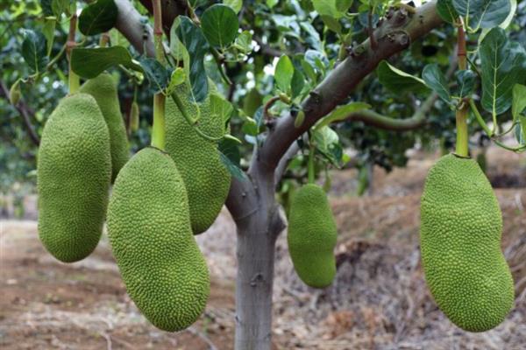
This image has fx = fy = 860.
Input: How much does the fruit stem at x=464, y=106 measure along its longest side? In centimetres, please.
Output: 31.8 centimetres.
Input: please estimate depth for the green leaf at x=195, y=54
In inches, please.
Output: 73.1 inches.
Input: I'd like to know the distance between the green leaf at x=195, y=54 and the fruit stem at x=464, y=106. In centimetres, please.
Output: 62.7 centimetres.
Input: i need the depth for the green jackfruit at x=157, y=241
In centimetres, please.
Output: 178.6 centimetres.
